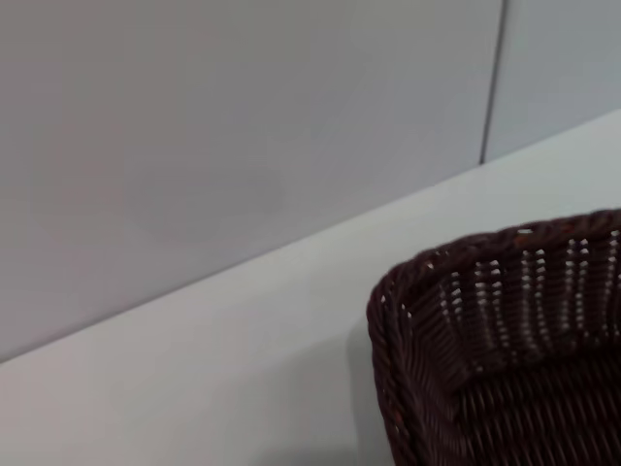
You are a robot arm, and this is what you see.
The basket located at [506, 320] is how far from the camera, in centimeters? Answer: Around 38.6 cm.
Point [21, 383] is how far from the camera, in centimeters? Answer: Around 44.2 cm.
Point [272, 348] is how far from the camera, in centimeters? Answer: Around 43.0 cm.
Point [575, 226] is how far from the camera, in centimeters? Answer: Around 36.4 cm.
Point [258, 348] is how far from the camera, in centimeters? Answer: Around 43.2 cm.
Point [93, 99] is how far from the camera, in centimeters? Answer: Around 33.5 cm.
